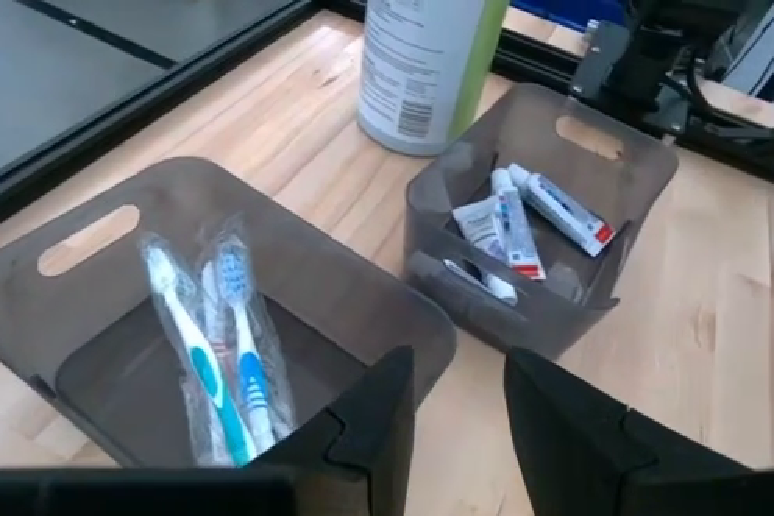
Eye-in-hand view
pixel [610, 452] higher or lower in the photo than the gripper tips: lower
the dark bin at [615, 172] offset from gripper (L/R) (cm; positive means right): +15.2
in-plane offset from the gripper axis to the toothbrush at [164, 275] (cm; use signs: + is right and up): [-14.7, -3.2]
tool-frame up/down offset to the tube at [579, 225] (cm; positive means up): -3.7
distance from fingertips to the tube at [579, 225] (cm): 32.6
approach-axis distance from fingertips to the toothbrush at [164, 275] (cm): 16.1
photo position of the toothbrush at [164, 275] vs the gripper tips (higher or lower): higher
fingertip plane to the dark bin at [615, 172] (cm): 32.3
